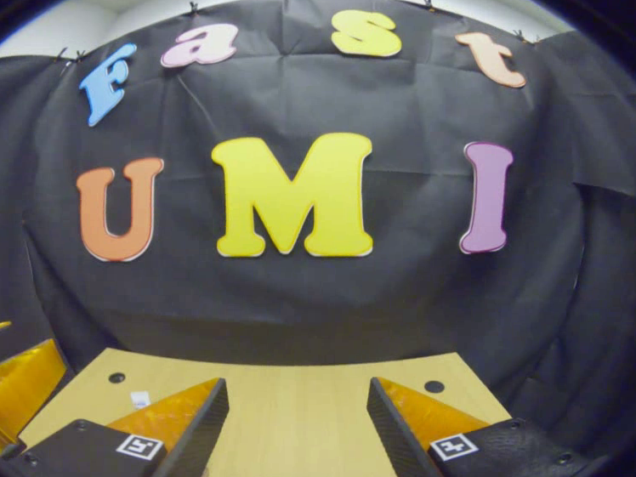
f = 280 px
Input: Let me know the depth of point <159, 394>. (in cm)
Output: 50 cm
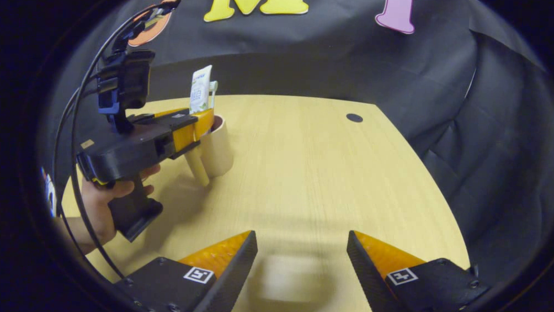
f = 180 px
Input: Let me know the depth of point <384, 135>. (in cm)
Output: 43 cm
